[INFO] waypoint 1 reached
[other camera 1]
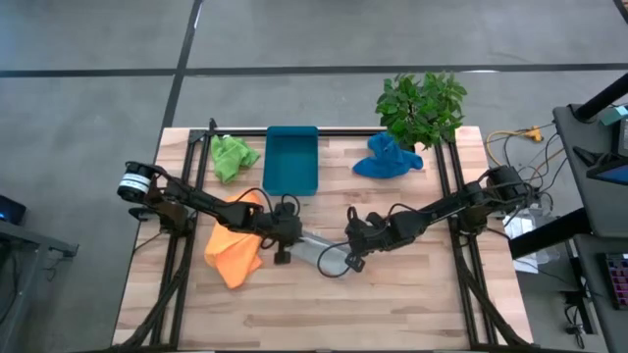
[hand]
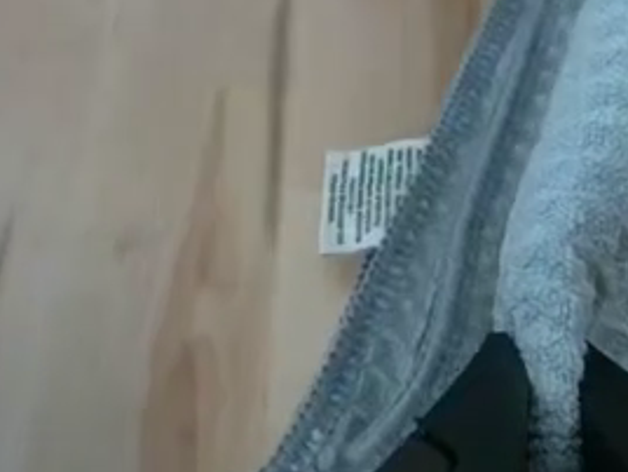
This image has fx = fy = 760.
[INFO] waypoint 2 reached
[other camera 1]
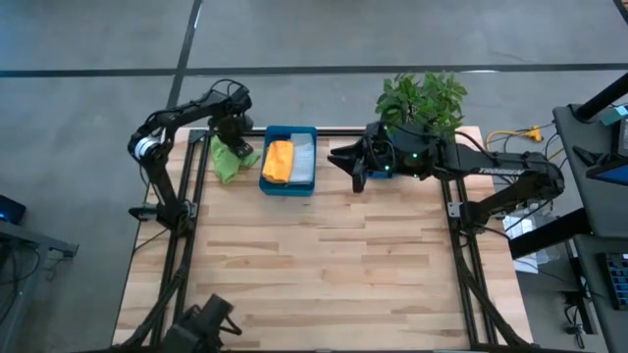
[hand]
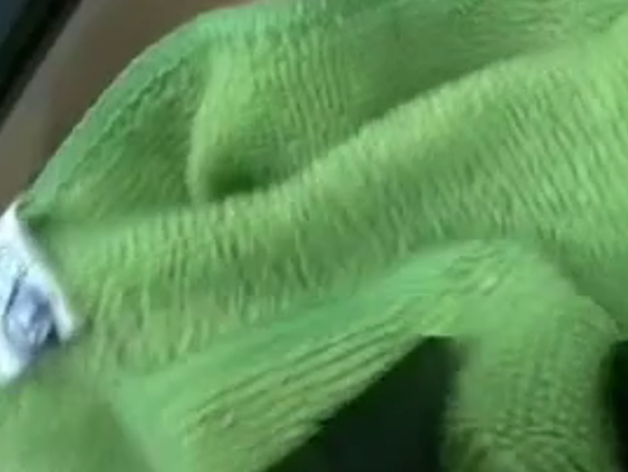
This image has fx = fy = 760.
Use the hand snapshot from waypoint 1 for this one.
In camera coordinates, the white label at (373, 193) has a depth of 16 centimetres.
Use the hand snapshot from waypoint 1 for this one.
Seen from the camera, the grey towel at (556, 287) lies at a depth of 10 centimetres.
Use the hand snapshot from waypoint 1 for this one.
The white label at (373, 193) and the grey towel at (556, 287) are 7 centimetres apart.
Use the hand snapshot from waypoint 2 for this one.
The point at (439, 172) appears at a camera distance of 11 centimetres.
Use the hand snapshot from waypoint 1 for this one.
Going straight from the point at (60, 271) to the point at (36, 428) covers 3 centimetres.
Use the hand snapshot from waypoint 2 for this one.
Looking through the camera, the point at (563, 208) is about 11 centimetres away.
